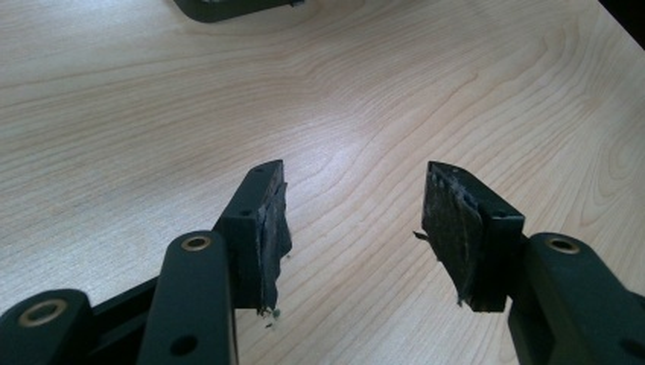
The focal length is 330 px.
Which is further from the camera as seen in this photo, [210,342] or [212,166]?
[212,166]

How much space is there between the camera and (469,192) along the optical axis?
3.15 inches

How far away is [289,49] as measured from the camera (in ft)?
0.62

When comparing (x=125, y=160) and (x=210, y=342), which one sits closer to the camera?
(x=210, y=342)

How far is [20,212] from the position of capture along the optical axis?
4.43 inches

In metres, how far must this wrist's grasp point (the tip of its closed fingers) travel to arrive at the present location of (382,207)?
0.06

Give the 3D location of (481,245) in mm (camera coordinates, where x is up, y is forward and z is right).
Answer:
(-14, 72, 35)

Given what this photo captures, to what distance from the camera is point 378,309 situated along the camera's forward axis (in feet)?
0.48

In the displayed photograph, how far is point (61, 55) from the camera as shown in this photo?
139 millimetres

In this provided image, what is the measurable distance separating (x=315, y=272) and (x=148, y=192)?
0.249ft

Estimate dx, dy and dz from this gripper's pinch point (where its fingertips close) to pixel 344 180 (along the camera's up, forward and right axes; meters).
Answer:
(0.003, 0.056, 0.001)

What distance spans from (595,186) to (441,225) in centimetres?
23.6

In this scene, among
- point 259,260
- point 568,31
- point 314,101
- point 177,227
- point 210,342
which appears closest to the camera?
point 210,342

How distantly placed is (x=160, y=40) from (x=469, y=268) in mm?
167

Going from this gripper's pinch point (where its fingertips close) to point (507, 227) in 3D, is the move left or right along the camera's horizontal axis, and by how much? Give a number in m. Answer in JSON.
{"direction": "right", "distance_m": 0.029}

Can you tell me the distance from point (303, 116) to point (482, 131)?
0.13m

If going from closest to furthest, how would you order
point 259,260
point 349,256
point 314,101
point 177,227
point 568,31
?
point 259,260, point 177,227, point 349,256, point 314,101, point 568,31

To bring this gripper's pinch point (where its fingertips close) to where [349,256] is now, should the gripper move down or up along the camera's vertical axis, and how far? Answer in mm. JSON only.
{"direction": "down", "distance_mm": 32}

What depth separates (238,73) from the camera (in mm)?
169

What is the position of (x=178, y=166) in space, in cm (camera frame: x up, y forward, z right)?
(0.7, 13.9, -6.1)

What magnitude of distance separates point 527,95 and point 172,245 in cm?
29.2

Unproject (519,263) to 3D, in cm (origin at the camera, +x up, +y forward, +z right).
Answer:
(-1.8, 7.1, 4.3)

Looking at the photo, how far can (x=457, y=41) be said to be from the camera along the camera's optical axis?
0.850 ft

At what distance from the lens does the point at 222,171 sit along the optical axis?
0.14 m

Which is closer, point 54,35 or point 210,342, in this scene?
point 210,342

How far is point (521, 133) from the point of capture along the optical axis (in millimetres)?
242

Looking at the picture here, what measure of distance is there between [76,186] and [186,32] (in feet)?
0.30
